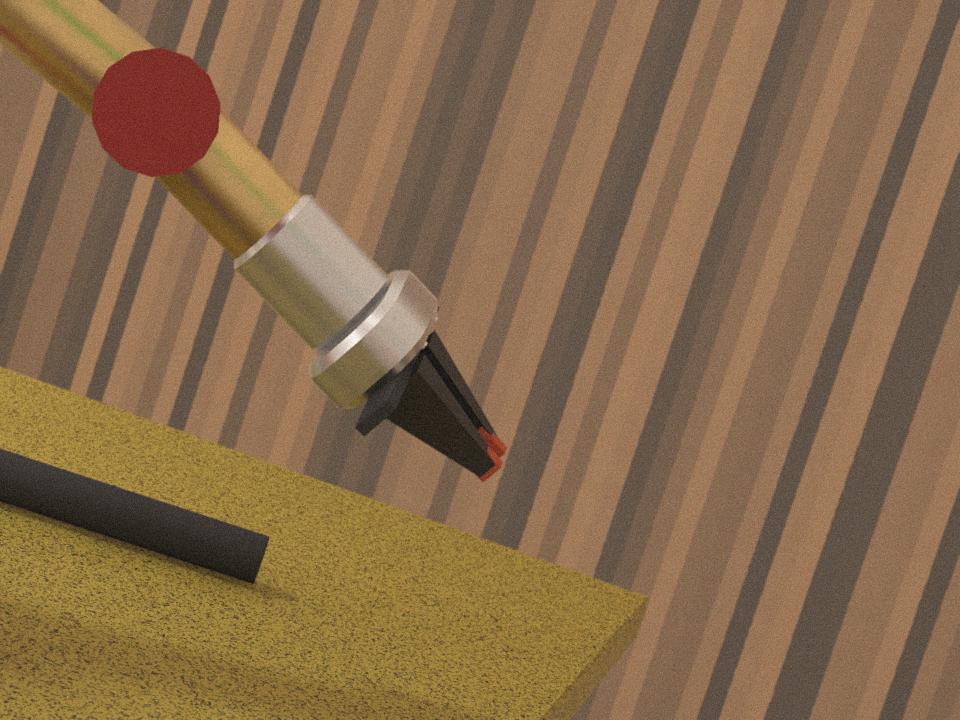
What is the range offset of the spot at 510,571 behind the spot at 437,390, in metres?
0.44 metres
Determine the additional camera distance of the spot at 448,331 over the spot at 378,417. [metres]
2.73 metres
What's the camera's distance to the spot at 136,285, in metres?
3.97 metres
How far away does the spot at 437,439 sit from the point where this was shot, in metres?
1.09 metres
